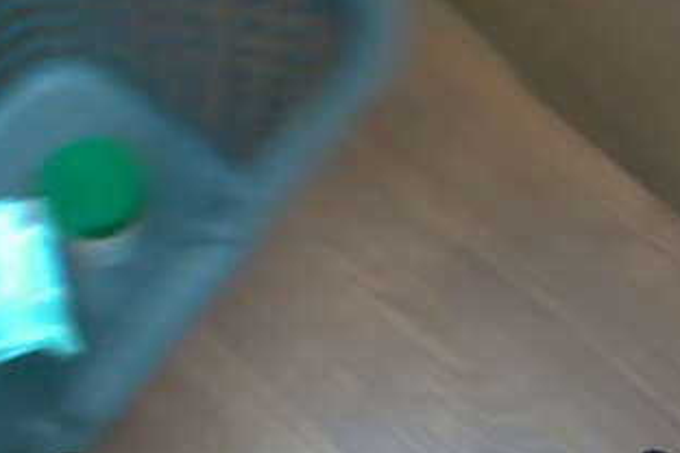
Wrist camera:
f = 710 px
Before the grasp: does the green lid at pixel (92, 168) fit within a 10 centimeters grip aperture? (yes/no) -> yes
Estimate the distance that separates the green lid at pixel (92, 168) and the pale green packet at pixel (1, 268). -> 10.2 centimeters
